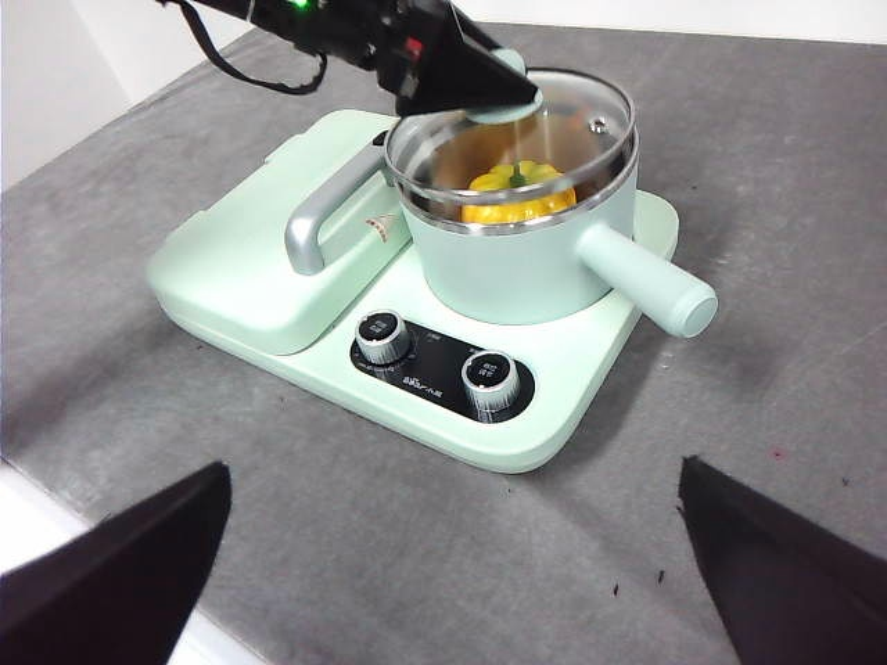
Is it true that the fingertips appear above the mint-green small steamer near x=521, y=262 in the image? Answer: no
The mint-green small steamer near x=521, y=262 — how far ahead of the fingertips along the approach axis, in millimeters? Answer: 260 millimeters
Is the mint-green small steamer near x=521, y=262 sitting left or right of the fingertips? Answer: right
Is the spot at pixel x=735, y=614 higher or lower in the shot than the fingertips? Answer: lower
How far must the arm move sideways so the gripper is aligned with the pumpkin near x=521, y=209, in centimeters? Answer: right 3.8 centimeters
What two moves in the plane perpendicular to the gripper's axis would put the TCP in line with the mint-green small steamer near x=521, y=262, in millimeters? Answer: right 40 millimeters and down 25 millimeters
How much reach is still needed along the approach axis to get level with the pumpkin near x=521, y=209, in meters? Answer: 0.257 meters
